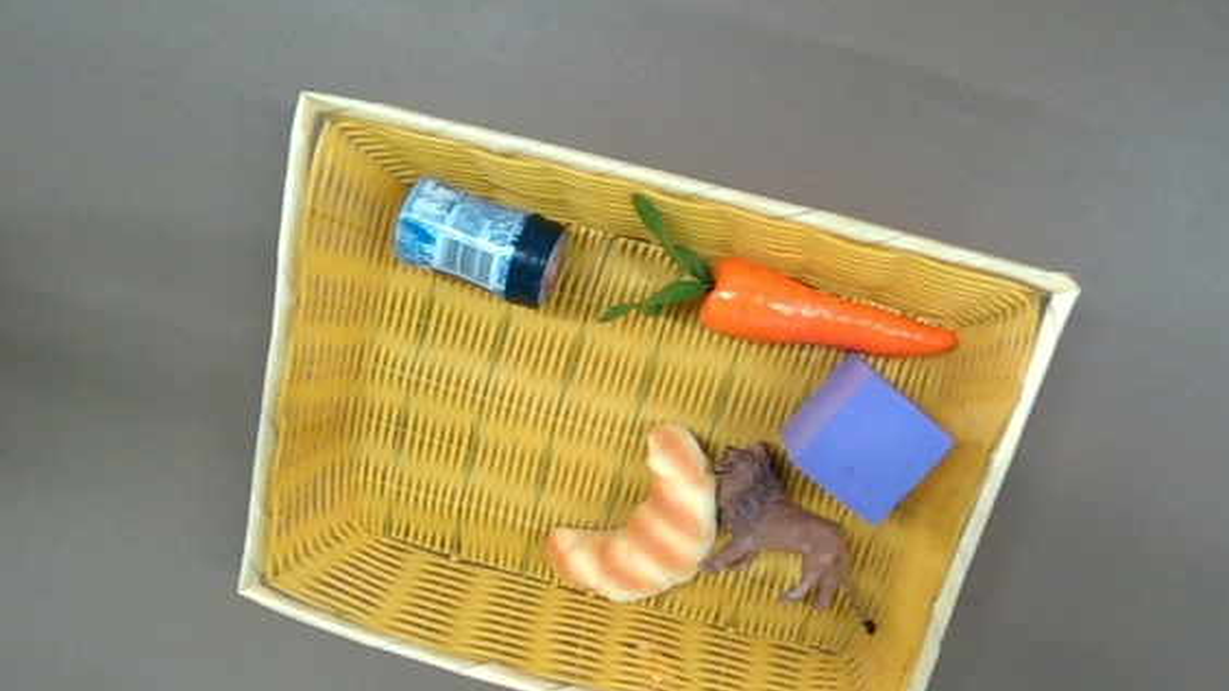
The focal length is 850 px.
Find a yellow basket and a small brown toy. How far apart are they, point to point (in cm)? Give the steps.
Yellow basket: pixel (447, 421), depth ≈ 50.2 cm
Small brown toy: pixel (763, 519), depth ≈ 47.8 cm
Difference across the image ≈ 19.4 cm
Depth difference = 50.2 - 47.8 = 2.4 cm
Straight-line distance = sqrt(difference across the image^2 + depth difference^2) = sqrt(19.4^2 + 2.4^2) = 19.5 cm
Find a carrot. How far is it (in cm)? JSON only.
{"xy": [752, 301], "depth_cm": 44.1}
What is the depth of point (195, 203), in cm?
48.0
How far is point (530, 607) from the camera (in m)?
0.51
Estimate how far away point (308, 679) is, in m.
0.55
